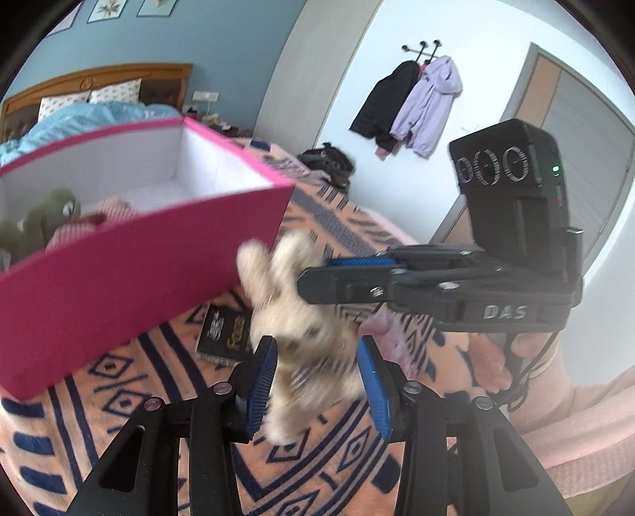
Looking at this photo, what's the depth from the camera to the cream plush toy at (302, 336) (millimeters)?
122

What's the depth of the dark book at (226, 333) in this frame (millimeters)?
169

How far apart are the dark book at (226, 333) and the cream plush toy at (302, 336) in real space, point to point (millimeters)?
78

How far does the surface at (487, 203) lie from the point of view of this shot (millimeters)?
120

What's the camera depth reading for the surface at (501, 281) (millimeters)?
87

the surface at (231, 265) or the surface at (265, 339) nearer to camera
surface at (265, 339)

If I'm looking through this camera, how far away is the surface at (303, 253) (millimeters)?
116

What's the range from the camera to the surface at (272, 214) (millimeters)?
200

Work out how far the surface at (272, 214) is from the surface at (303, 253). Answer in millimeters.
100

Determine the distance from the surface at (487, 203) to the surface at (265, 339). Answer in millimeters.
148

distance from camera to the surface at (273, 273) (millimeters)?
116

